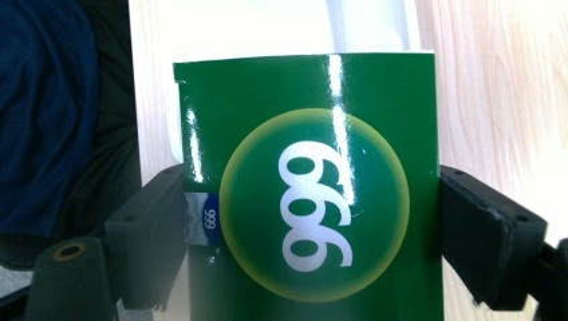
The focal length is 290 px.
* **the green box near x=308, y=201 range from camera:** 0.080 m.
* **the spot at x=16, y=95 range from camera:** 0.334 m.
* **the spot at x=223, y=177 range from camera:** 0.083 m.
* **the spot at x=205, y=115 range from camera:** 0.082 m.
